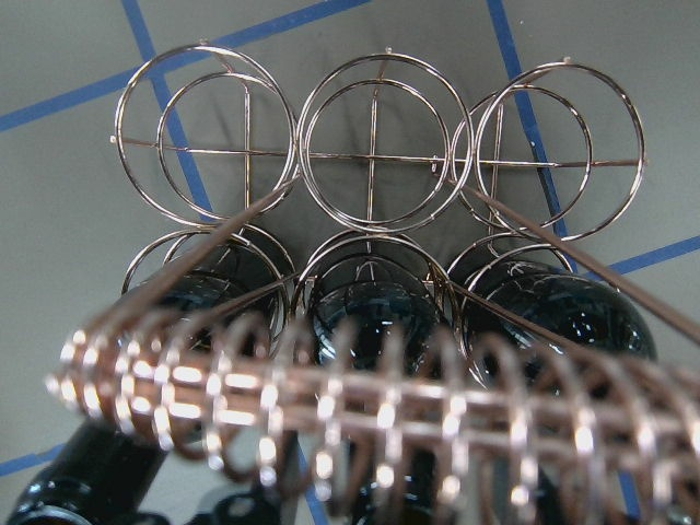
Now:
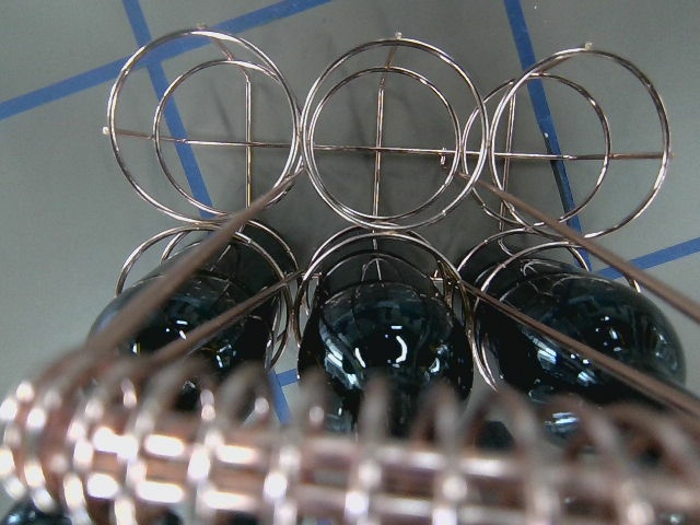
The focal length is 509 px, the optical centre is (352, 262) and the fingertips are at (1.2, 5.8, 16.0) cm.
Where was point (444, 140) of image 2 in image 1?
[435, 148]
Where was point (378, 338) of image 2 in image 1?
[370, 333]
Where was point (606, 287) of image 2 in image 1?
[585, 285]
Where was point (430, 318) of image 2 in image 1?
[418, 315]
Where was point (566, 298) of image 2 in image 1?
[546, 295]
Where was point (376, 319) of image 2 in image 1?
[368, 315]
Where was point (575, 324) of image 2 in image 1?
[554, 319]
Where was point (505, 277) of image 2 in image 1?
[491, 277]
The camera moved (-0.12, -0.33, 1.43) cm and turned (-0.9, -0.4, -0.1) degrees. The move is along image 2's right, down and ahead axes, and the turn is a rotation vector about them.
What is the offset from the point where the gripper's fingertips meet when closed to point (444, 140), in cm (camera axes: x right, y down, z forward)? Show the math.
Match in image 1: (435, 148)
Lens distortion: small
With the camera's turn undone = (435, 148) rotated by (0.9, 0.4, 0.1) degrees = (439, 140)
Parallax in x = 439 − 444 = -5 px, too small to triangulate
Depth by eye ≈ 34.4 cm
Right of the camera = (x − centre x) × depth ÷ focal length = (444 − 352) × 34.4 ÷ 509 = 6.2 cm
Down from the camera = (y − centre y) × depth ÷ focal length = (140 − 262) × 34.4 ÷ 509 = -8.2 cm
From the fingertips = (right, down, depth) − fingertips = (6.2, -8.2, 34.4) − (1.2, 5.8, 16.0) = (5.0, -14.0, 18.4) cm
Would the fingertips close on that exact spot? no
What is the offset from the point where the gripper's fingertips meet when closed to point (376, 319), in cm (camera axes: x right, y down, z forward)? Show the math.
Match in image 1: (368, 315)
Lens distortion: small
With the camera's turn undone = (368, 315) rotated by (0.9, 0.4, 0.1) degrees = (371, 307)
Parallax in y = 307 − 319 = -12 px
Pixels from centre = 307 − 262 = 45 px
Depth = (focal length × move down − pixels from centre × move ahead) ÷ parallax = (509 × (-0.33) − 45 × 1.43) ÷ (-12) = (-167.97 − 64.35) ÷ (-12) = -232.32 ÷ (-12) = 19.4 cm
Right of the camera = (x − centre x) × depth ÷ focal length = (376 − 352) × 19.4 ÷ 509 = 0.9 cm
Down from the camera = (y − centre y) × depth ÷ focal length = (319 − 262) × 19.4 ÷ 509 = 2.2 cm
From the fingertips = (right, down, depth) − fingertips = (0.9, 2.2, 19.4) − (1.2, 5.8, 16.0) = (-0.3, -3.6, 3.4) cm
Would the fingertips close on that exact spot? no
